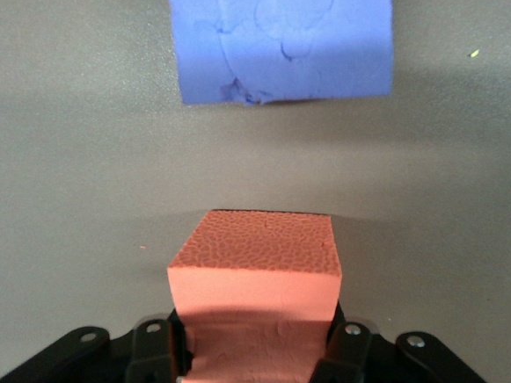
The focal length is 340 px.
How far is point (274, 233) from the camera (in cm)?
14.3
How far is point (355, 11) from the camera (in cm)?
9.0
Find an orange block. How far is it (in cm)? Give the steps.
Position in the image: (255, 276)
Edges: (173, 300), (337, 300)
Apparent size = 337 - 173 = 164 px
Real size ≈ 5.6 cm
Distance from the camera = focal length × real size / apparent size = 340 × 5.6 / 164 = 11.6 cm
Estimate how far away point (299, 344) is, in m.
0.12
